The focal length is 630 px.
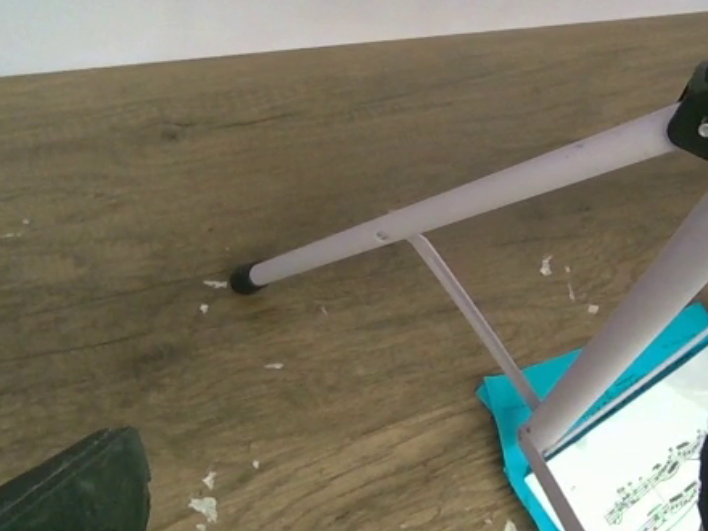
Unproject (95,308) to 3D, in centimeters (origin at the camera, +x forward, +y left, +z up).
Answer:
(40.5, 15.7, -2.6)

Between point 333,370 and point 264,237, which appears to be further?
point 264,237

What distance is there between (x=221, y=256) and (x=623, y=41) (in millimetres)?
505

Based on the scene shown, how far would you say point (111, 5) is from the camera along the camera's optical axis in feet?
1.642

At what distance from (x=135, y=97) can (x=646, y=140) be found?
1.435 feet

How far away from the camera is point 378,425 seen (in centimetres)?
37.6

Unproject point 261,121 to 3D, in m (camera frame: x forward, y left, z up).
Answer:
(0.518, 0.075, 0.117)

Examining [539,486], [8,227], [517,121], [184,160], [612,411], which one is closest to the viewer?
[539,486]

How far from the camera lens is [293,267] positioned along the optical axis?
0.350m

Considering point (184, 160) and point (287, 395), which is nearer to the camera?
point (287, 395)

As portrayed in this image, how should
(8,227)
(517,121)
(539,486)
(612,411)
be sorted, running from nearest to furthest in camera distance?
(539,486)
(612,411)
(8,227)
(517,121)

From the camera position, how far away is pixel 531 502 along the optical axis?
0.348 meters

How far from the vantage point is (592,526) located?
0.341 meters

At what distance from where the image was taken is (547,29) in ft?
2.138

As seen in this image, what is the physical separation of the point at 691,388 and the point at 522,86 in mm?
322

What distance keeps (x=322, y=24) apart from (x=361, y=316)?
0.298 metres

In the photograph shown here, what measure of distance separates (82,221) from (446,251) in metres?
0.251

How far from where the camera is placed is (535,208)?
492 mm

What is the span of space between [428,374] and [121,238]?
8.77 inches

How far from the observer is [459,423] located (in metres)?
0.381

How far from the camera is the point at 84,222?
442 millimetres

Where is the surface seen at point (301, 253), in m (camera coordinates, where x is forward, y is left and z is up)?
(0.340, 0.027, 0.007)
